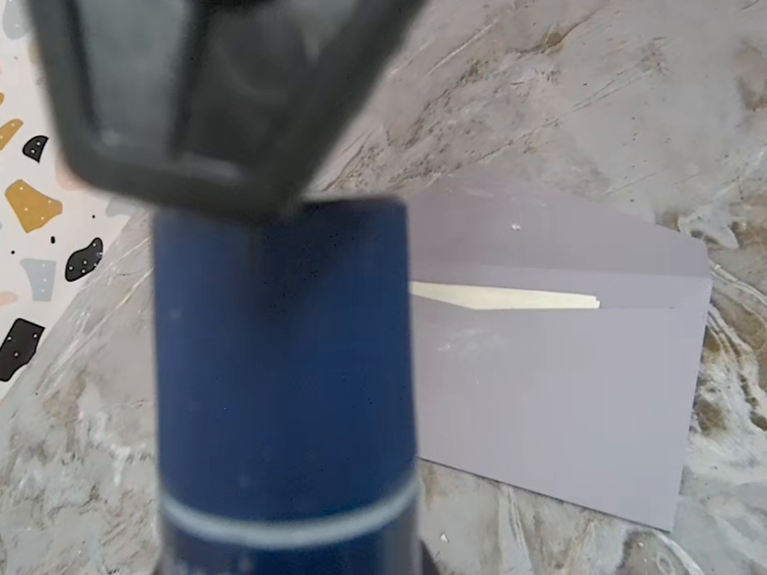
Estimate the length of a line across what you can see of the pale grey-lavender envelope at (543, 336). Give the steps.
True size ≈ 15.4 cm
Edge pixels: (519, 487), (566, 196)
Size in the image = √((566 - 519)² + (487 - 196)²) = 295 px
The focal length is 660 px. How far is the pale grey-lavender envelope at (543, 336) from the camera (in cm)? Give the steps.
Depth = focal length · true size / size in the image = 660 · 15.4 / 295 = 34.5 cm
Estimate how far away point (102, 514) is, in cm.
43.8
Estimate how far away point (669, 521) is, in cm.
26.1
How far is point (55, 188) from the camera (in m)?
0.648
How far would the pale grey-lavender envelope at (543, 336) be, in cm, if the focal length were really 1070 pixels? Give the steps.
Depth = focal length · true size / size in the image = 1070 · 15.4 / 295 = 55.9 cm
